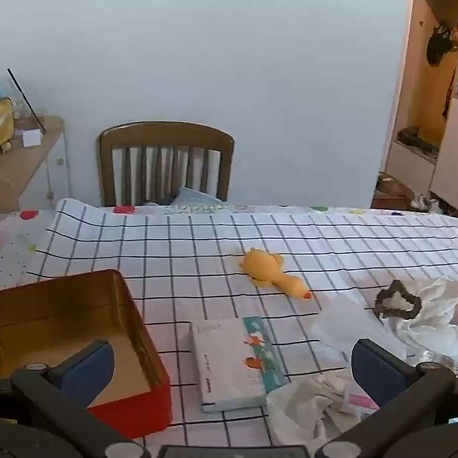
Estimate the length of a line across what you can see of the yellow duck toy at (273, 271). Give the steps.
Physical span ≈ 9.2 cm
Edge pixels: (241, 263), (303, 280)
Apparent span = √((303 − 241)² + (280 − 263)²) = 64 px
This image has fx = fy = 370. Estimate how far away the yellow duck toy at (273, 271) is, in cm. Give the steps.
Distance = focal length × physical span ÷ apparent span = 370 × 9.2 ÷ 64 = 53.2 cm
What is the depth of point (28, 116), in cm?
100.6
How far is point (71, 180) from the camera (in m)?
1.258
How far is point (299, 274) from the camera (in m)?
0.557
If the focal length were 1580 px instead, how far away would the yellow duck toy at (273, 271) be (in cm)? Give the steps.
Distance = focal length × physical span ÷ apparent span = 1580 × 9.2 ÷ 64 = 227.1 cm
